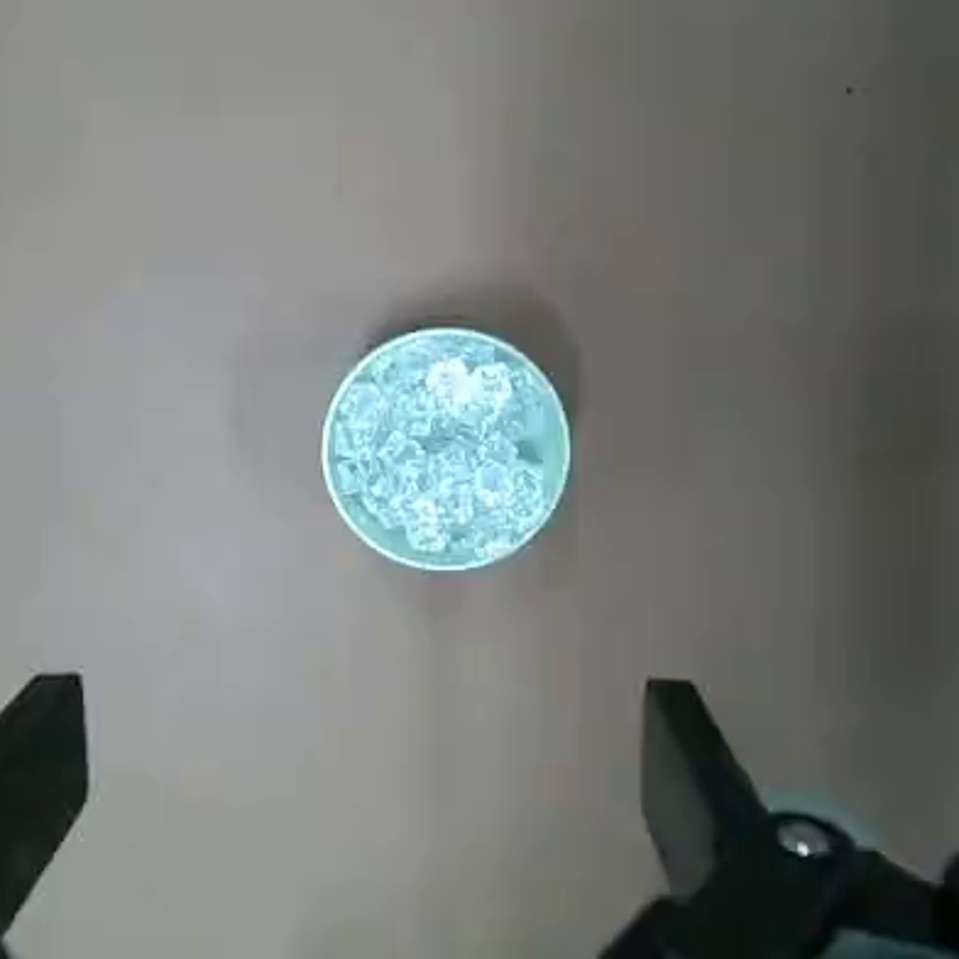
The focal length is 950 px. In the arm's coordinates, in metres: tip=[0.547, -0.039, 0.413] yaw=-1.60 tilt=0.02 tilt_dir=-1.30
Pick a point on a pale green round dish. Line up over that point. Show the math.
Pale green round dish: at (446, 431)
Spot straight below the gripper: (401, 396)
Gap right in the image ≈ 0.026 m
Gap up in the image ≈ -0.019 m
Image right, in the arm's axes = (cos(yaw), sin(yaw)) = (cos(-1.60), sin(-1.60)) = (-0.029, -1.000)
Image up, in the arm's axes = (-sin(yaw), cos(yaw)) = (1.000, -0.029)
Move = gap right · image right + gap up · image up = 0.026 · (-0.029, -1.000) + (-0.019) · (1.000, -0.029) = (-0.020, -0.025) m
New position = tip + move = (0.547, -0.039) + (-0.020, -0.025) = (0.527, -0.064) m
Distance to move = √((-0.020)² + (-0.025)²) = 0.032 m
Lined up to begin with (within 0.02 m)? 0.032 ≥ 0.02, so no
